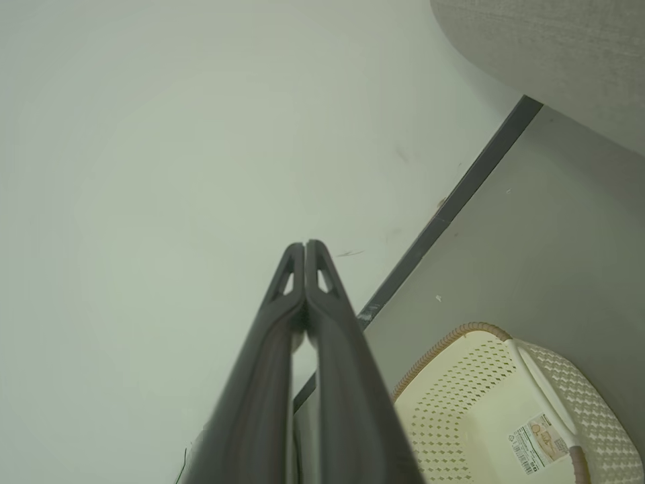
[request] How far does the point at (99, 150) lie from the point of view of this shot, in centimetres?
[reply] Around 51.5 centimetres
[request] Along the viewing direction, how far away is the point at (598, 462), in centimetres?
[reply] Around 29.9 centimetres
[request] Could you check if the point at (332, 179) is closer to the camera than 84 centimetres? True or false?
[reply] True
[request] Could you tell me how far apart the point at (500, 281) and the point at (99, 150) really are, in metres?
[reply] Around 0.696 metres
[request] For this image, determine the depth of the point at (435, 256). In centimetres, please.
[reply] Around 72.8 centimetres
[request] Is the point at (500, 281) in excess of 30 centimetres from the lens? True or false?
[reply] True
